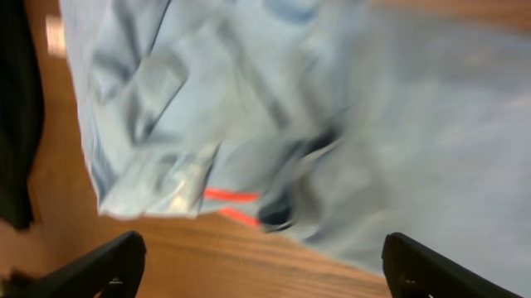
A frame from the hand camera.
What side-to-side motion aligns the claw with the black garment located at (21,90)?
10.3 in to the left
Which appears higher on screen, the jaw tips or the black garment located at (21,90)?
the black garment located at (21,90)
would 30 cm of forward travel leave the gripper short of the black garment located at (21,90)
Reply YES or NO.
NO
